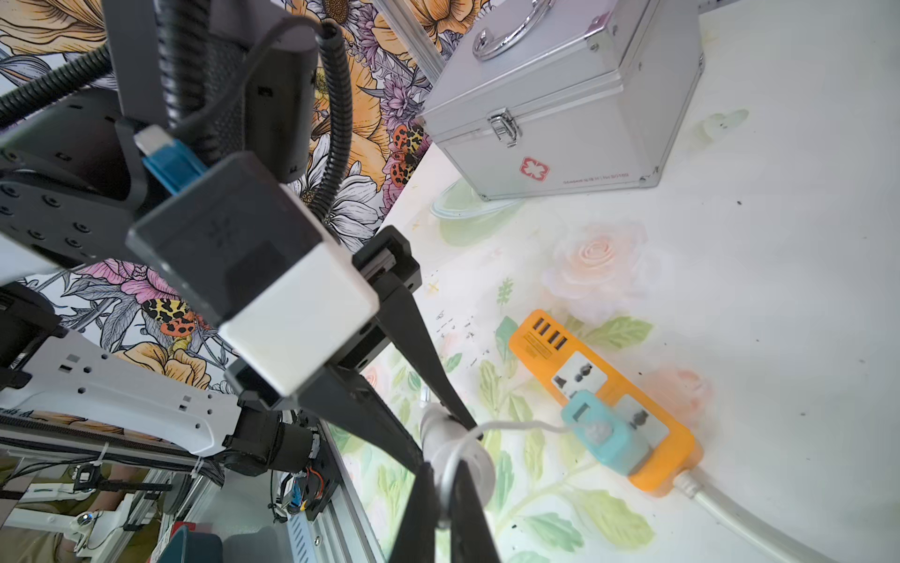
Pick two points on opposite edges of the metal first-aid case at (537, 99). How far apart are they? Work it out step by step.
True span ≈ 29.8 cm
Edges: (426, 99), (689, 99)
Apparent span = 689 - 426 = 263 px
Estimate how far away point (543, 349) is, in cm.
29.3
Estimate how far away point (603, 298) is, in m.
0.313
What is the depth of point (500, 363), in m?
0.357
